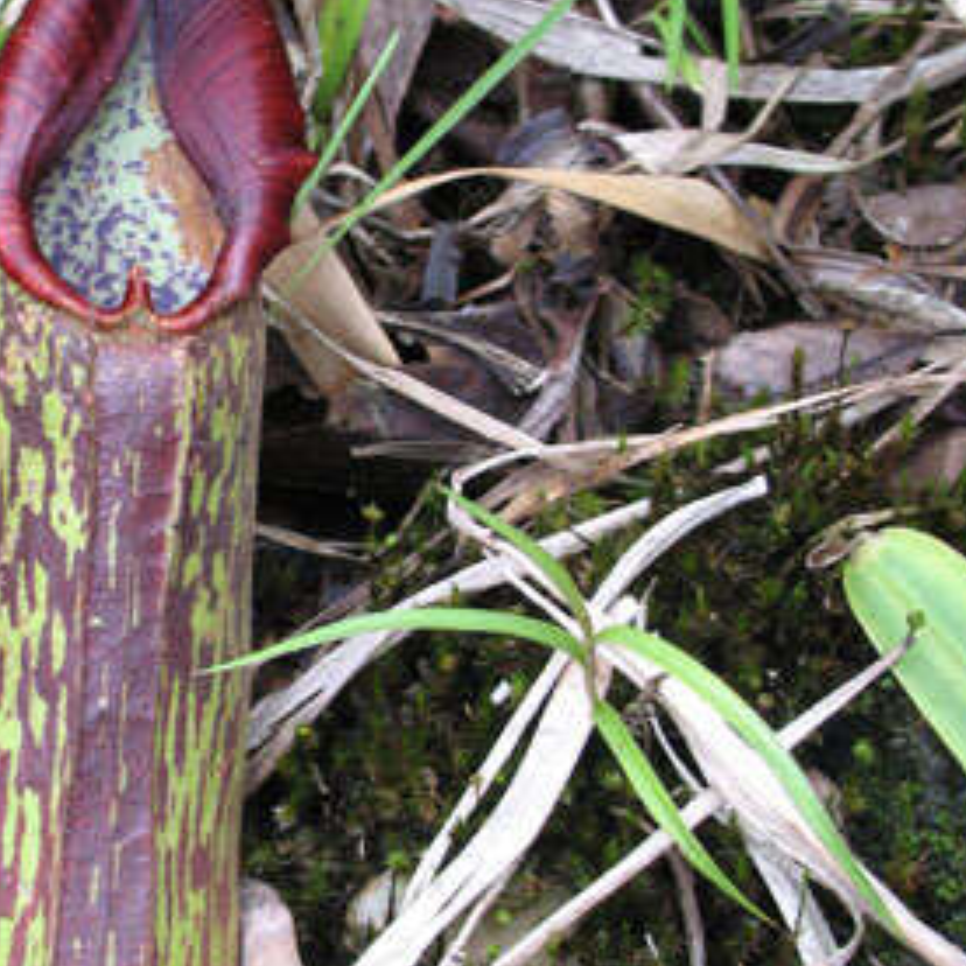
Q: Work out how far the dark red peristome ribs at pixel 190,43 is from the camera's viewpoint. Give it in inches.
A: 13.6
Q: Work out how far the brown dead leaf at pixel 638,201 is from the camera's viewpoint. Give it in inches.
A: 15.3
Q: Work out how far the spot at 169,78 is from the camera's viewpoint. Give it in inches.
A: 13.7
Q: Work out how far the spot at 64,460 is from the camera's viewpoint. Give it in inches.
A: 12.9
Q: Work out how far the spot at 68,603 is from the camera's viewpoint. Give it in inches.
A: 13.0
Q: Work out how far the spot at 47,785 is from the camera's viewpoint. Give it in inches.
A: 13.1
